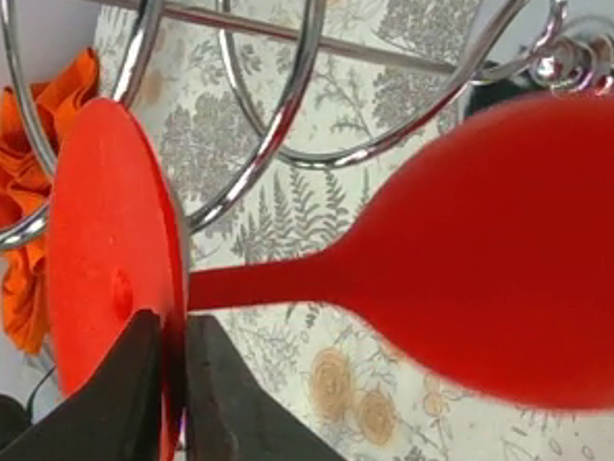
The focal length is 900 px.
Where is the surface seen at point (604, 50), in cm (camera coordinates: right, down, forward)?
(10.8, -6.6, 34.6)

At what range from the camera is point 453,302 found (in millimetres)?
177

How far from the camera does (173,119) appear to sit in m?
0.692

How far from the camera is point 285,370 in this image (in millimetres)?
543

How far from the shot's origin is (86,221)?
0.543ft

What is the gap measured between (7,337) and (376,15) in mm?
611

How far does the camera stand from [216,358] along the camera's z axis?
0.113 metres

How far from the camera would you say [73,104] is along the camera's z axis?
32.55 inches

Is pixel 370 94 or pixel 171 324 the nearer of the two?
pixel 171 324

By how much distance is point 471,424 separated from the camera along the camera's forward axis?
419 millimetres

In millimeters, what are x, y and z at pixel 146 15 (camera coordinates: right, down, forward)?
(-34, -45, 186)

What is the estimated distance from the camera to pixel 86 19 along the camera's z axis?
34.21 inches

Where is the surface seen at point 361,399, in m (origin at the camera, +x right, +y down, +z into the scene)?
(0.027, 0.089, 0.484)

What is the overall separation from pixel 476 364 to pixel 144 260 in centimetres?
7.7

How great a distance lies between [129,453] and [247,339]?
1.633 ft

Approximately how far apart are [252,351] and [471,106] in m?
0.239

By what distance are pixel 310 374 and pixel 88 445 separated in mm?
444

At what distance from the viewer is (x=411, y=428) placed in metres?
0.451

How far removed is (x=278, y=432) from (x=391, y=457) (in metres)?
0.385
